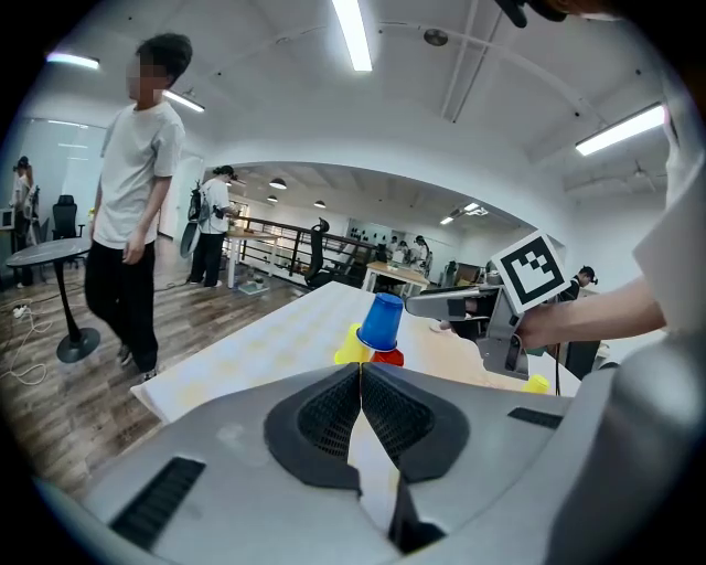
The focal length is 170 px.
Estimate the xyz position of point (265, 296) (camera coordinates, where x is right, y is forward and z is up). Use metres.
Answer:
(-1.246, 2.100, -0.180)

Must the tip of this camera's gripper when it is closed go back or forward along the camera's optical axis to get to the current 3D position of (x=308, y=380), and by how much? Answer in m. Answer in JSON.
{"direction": "back", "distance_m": 0.034}

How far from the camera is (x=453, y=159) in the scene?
6.524 feet

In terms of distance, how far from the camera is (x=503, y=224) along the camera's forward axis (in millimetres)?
3804

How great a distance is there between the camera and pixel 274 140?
95.65 inches

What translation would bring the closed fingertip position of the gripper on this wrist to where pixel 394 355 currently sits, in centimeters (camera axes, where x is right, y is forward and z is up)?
(4.9, 13.0, -5.8)

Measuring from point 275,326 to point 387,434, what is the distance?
0.353 m

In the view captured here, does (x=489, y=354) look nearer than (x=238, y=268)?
Yes

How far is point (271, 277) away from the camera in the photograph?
2.832 m

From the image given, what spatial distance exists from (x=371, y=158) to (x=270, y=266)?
2.451m

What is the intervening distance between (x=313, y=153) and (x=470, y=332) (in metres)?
3.259

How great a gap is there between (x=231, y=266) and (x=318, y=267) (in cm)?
120.1

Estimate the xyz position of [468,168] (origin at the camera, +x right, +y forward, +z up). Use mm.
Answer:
(1697, 1969, 1756)

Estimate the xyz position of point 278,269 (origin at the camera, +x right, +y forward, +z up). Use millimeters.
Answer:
(-1519, 3053, 258)

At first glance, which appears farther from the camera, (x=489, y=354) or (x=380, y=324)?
(x=380, y=324)

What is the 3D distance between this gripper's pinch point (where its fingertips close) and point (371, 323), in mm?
143

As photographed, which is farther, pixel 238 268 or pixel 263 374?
pixel 238 268

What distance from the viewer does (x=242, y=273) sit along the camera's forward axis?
2553mm

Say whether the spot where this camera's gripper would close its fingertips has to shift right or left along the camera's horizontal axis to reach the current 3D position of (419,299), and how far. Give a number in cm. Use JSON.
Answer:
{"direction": "right", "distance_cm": 7.3}

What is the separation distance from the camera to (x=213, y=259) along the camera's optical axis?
1723 millimetres

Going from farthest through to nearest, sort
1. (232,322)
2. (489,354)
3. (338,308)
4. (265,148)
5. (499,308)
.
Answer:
(265,148) → (232,322) → (338,308) → (489,354) → (499,308)

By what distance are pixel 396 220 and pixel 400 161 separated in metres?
2.611

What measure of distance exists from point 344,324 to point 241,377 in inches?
11.46

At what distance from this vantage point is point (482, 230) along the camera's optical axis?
14.003ft

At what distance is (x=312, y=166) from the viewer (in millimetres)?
2579

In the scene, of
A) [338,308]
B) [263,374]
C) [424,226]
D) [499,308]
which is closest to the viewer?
[499,308]

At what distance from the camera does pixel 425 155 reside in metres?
2.066
